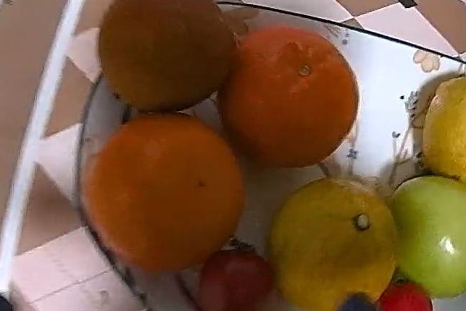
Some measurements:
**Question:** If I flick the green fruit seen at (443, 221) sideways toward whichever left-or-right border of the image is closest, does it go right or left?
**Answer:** Right.

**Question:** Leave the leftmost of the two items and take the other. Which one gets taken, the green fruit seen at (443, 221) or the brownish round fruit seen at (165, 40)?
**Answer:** The green fruit.

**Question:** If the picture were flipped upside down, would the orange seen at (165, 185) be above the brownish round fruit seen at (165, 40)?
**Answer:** Yes.

